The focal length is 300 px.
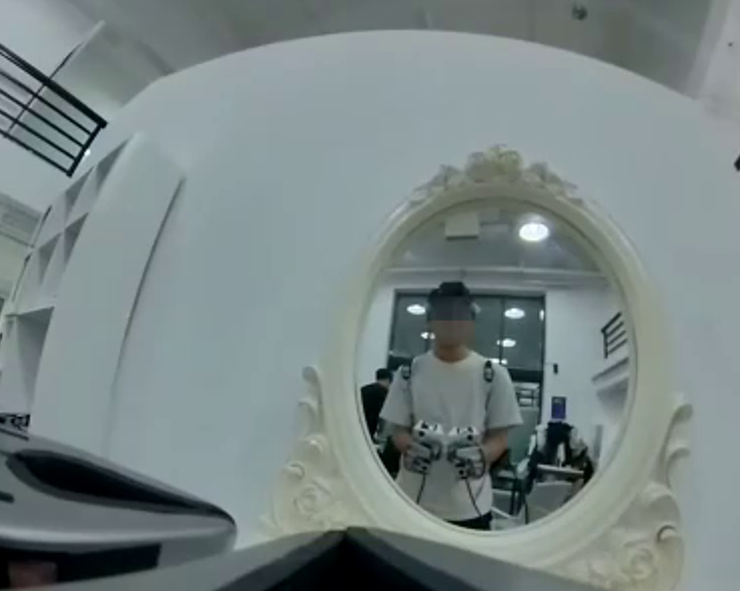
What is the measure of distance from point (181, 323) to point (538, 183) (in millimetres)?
856

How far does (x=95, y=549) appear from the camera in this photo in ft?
0.153

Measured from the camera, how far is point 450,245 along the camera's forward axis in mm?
558

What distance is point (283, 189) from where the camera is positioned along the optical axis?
0.751m

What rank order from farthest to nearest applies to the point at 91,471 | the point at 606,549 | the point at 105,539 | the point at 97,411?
the point at 97,411 > the point at 606,549 > the point at 91,471 > the point at 105,539

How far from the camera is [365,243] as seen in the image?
578 millimetres

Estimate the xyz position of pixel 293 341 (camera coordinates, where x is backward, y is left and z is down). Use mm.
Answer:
(-562, 145, 85)

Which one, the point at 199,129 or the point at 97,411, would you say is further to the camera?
the point at 199,129

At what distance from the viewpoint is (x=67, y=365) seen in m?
0.636

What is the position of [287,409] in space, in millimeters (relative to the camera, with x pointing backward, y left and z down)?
(-508, 150, 204)

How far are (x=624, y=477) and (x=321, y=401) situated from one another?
18.37 inches

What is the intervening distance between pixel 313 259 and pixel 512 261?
1.232 ft

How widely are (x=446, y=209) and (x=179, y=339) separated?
69.6 cm

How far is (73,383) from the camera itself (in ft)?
2.096

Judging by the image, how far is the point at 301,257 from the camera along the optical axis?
2.084 ft

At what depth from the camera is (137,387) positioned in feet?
2.313

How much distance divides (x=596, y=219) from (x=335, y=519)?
64.9 cm

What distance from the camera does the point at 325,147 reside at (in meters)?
0.755

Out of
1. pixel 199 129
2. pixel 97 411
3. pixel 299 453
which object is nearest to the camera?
pixel 299 453

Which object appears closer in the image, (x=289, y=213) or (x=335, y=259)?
(x=335, y=259)

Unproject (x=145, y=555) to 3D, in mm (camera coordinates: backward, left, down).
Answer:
(-59, 75, 81)

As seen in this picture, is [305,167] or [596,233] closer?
[596,233]

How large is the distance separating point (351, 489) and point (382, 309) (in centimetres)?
31.0
